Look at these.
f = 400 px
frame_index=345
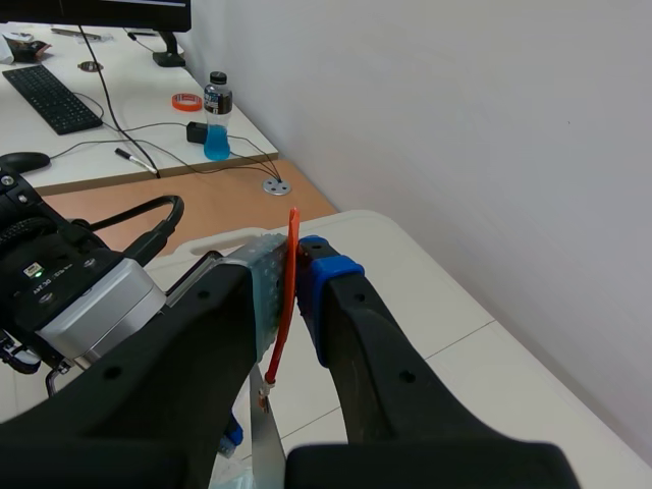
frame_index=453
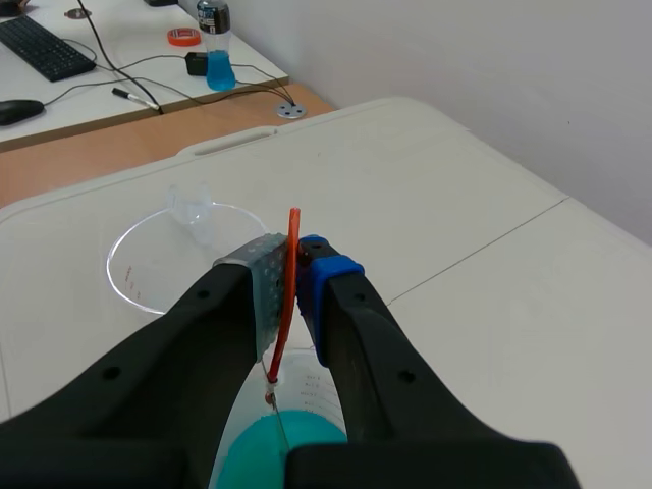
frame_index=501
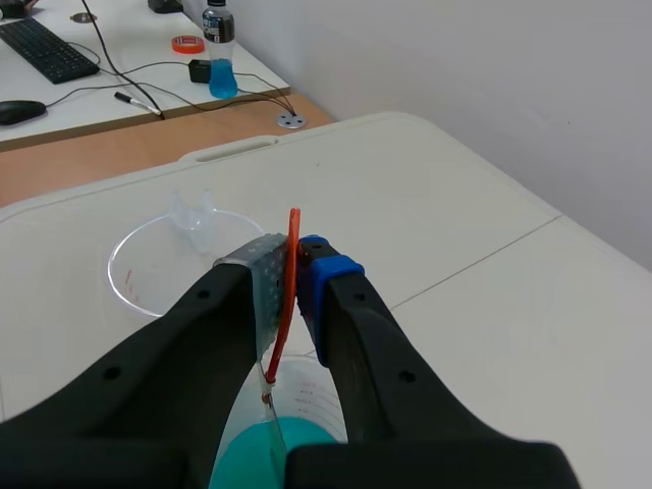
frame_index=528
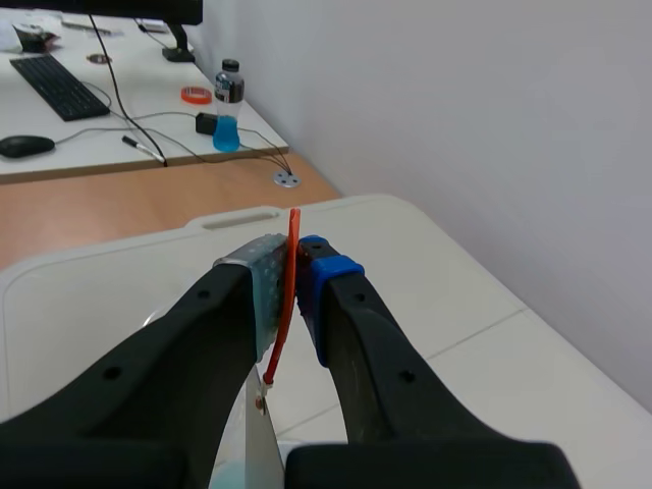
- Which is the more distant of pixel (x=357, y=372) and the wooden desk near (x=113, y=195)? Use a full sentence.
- From the camera's viewpoint, the farther of pixel (x=357, y=372) and the wooden desk near (x=113, y=195) is the wooden desk near (x=113, y=195).
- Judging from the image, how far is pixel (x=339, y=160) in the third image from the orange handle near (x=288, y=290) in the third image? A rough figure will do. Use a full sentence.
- distance from pixel (x=339, y=160) in the third image to the orange handle near (x=288, y=290) in the third image is roughly 38 cm
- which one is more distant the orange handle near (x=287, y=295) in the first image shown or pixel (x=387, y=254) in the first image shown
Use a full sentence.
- Of the pair the orange handle near (x=287, y=295) in the first image shown and pixel (x=387, y=254) in the first image shown, the one farther out is pixel (x=387, y=254) in the first image shown.
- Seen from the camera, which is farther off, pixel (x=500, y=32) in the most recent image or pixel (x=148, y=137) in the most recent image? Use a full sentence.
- Of pixel (x=500, y=32) in the most recent image and pixel (x=148, y=137) in the most recent image, the camera is farther from pixel (x=148, y=137) in the most recent image.
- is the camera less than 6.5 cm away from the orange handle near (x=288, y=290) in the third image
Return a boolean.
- False
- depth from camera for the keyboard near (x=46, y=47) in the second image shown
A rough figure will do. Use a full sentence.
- From the lens, the keyboard near (x=46, y=47) in the second image shown is about 102 cm away.
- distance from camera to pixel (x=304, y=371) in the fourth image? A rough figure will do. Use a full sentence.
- The range from the camera to pixel (x=304, y=371) in the fourth image is 37 cm.
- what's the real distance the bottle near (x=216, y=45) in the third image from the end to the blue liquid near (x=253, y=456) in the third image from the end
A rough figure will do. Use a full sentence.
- The bottle near (x=216, y=45) in the third image from the end and the blue liquid near (x=253, y=456) in the third image from the end are 93 cm apart.
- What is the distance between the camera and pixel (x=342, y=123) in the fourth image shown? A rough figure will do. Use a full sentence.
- From where the picture was taken, pixel (x=342, y=123) in the fourth image shown is about 95 cm away.
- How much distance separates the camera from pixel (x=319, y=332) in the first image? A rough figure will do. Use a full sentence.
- Pixel (x=319, y=332) in the first image sits 11 cm from the camera.
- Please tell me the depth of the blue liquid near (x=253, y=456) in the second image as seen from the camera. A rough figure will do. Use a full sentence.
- Relative to the camera, the blue liquid near (x=253, y=456) in the second image sits at a depth of 22 cm.
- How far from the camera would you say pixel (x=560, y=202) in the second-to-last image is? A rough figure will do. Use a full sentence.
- The camera sees pixel (x=560, y=202) in the second-to-last image at a depth of 59 cm.
